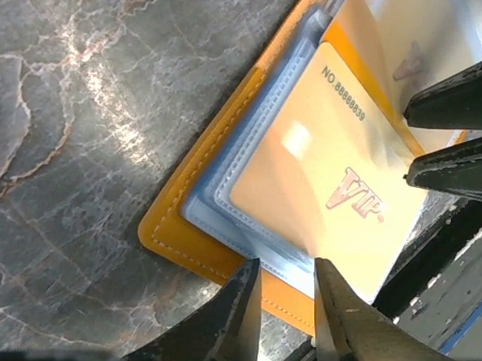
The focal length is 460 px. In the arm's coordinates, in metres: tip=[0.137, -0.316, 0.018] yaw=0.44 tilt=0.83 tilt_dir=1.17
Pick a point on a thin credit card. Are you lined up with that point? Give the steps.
Thin credit card: pixel (321, 189)
Going straight down, the gripper lands at: (281, 267)
Gap right in the picture ≈ 0.016 m
Gap up in the picture ≈ 0.024 m
Picture right, in the arm's axes = (cos(yaw), sin(yaw)) = (cos(0.44), sin(0.44)) = (0.905, 0.426)
Picture up, in the arm's axes = (-sin(yaw), cos(yaw)) = (-0.426, 0.905)
Move = gap right × picture right + gap up × picture up = 0.016 × (0.905, 0.426) + 0.024 × (-0.426, 0.905) = (0.004, 0.029) m
Target = tip + move = (0.137, -0.316) + (0.004, 0.029) = (0.141, -0.287) m
Distance to move = √(0.004² + 0.029²) = 0.029 m
Lined up (within 0.02 m)? 0.029 ≥ 0.02, so no
